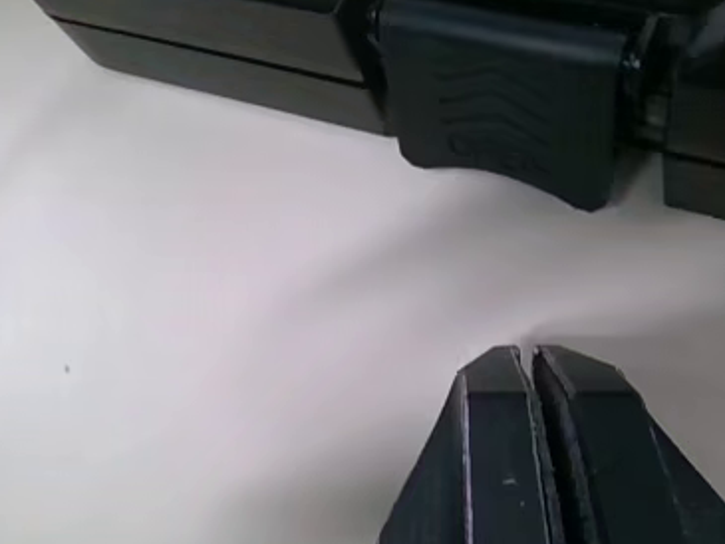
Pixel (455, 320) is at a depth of 11 cm.
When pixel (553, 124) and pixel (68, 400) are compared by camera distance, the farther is pixel (68, 400).
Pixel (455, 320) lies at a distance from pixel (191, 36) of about 6 cm.
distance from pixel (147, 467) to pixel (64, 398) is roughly 2 cm
